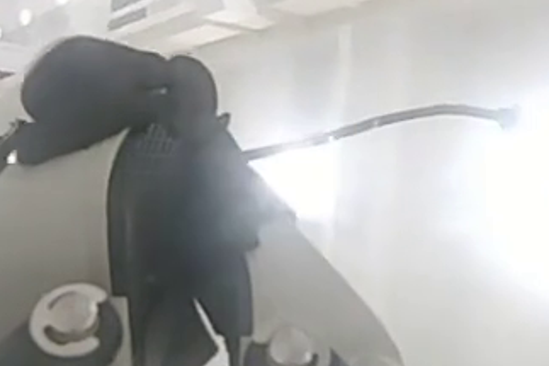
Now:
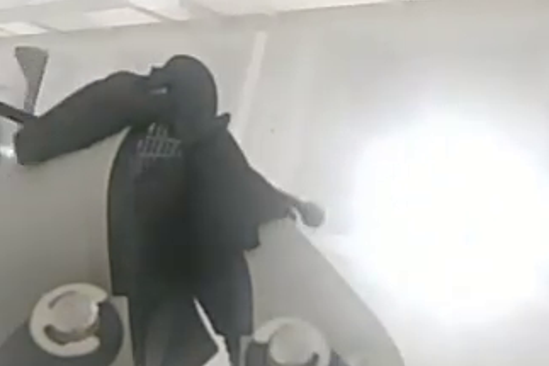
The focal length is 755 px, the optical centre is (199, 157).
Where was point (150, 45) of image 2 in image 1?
[228, 57]
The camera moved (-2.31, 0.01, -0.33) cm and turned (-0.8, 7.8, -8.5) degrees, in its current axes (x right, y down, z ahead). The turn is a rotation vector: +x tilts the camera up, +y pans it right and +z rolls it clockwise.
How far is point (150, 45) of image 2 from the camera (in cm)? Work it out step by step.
In image 1: (228, 57)
Lens distortion: small
Without the rotation = (228, 57) rotated by (0.8, -7.8, 8.5) degrees = (141, 44)
Shift in x = 141 − 150 = -9 px, too small to triangulate
Depth ≈ 468.7 cm
